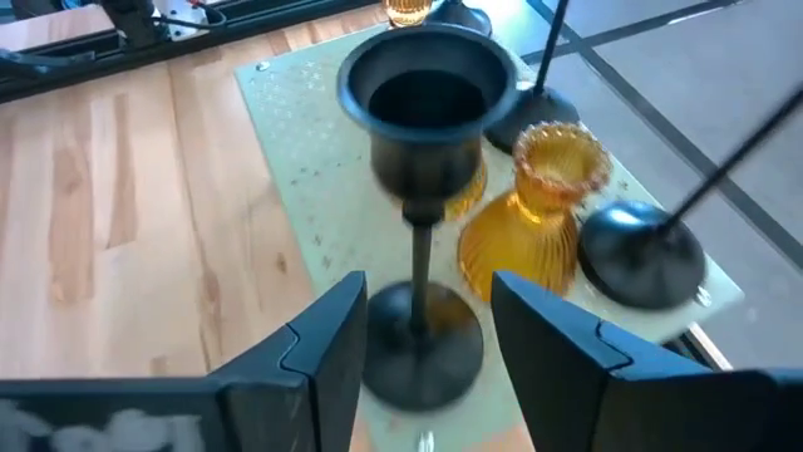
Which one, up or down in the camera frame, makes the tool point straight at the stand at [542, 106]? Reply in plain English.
Up, in the camera frame.
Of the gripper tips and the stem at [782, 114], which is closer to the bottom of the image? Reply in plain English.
The gripper tips are nearer the bottom of the image than the stem at [782, 114].
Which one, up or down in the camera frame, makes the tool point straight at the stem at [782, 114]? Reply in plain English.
Up, in the camera frame.
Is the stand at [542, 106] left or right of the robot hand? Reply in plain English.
I'd say right.
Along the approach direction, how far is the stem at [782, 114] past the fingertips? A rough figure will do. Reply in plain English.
About 48 millimeters, forward only.
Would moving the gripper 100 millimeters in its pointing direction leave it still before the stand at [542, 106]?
yes
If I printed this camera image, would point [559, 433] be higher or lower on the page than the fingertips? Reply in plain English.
In the camera image, point [559, 433] appears lower than the fingertips.
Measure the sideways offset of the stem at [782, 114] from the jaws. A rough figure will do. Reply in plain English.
I'd say 121 millimeters right.
